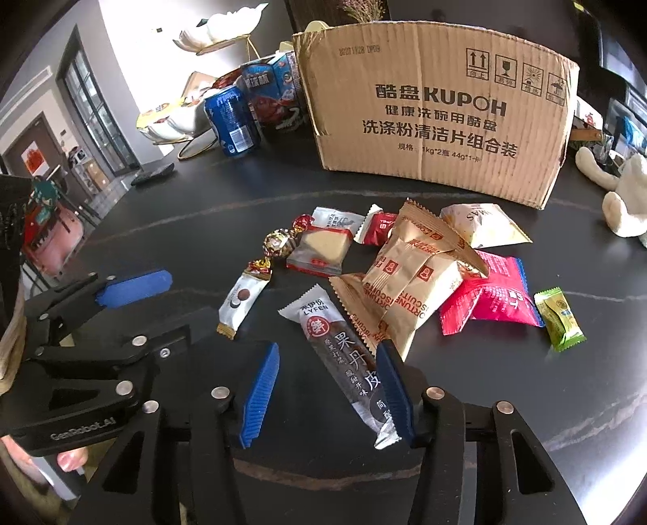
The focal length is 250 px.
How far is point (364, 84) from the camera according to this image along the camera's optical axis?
0.150 metres

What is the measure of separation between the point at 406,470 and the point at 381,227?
15.3 cm

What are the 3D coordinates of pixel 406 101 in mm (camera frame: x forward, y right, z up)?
(149, 61, 136)

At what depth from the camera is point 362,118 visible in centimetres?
17.8

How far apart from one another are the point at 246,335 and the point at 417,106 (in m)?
0.211

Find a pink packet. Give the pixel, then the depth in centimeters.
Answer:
(493,299), 11.4 centimeters

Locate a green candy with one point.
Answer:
(559, 318)

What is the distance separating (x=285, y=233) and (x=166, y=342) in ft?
0.387

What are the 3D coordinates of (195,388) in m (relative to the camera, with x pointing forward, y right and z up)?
(0.143, -0.091, -0.077)

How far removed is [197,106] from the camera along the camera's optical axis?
0.954ft

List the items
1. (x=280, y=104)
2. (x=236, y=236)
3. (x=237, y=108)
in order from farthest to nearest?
(x=280, y=104) → (x=237, y=108) → (x=236, y=236)

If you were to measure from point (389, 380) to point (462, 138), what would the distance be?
7.28 inches

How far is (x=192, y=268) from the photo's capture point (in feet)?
0.695

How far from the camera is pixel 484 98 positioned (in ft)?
0.383

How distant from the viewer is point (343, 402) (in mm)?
124

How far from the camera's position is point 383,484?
93mm

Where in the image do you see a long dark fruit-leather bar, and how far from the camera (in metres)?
(347,359), 0.122 metres

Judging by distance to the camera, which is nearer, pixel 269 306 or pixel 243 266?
pixel 269 306

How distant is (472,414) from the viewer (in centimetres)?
6.5

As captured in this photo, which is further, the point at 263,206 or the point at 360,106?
the point at 263,206
